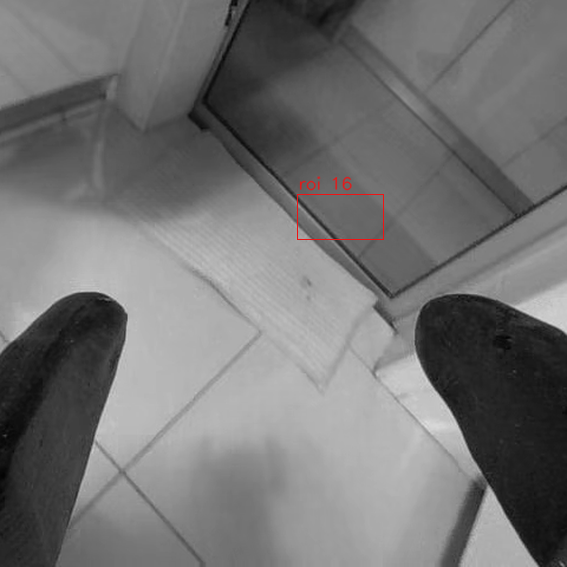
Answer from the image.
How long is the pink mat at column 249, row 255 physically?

About 0.545 m

